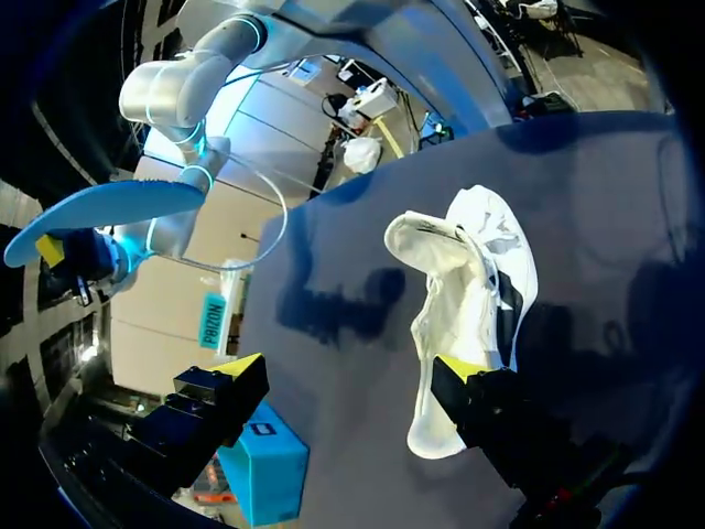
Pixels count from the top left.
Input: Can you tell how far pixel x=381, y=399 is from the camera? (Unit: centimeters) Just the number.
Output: 31.6
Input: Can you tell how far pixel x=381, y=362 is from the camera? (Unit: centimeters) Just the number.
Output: 33.9
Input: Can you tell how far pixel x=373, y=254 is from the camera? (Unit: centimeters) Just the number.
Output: 41.8
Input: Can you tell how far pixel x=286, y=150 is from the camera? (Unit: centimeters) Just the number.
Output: 220.1
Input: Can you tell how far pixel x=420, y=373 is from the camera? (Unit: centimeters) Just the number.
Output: 28.4
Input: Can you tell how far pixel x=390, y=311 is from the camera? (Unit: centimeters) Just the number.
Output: 35.6
